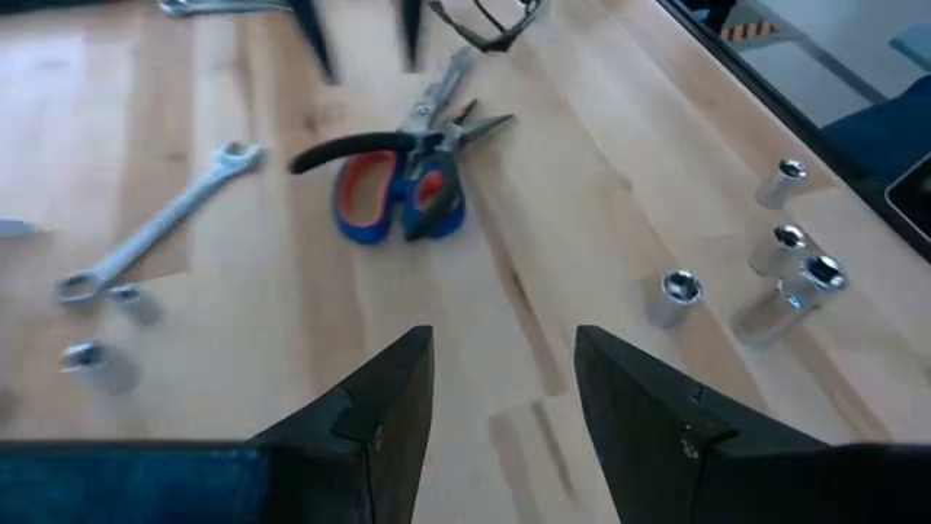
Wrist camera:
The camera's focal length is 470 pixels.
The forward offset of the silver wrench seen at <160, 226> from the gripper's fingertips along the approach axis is 16.9 centimeters.
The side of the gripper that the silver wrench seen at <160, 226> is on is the left.
